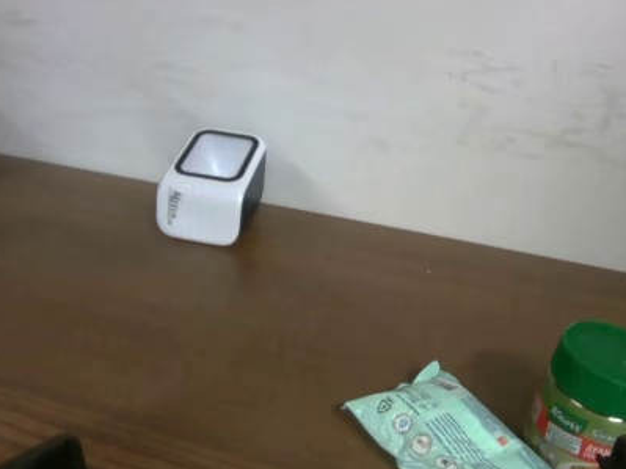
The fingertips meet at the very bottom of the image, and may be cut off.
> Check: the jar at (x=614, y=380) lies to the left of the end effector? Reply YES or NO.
NO
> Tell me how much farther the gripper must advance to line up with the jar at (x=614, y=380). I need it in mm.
About 151mm, forward only.
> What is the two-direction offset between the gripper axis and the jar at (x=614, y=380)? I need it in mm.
You'd move 145mm to the right and 90mm down.
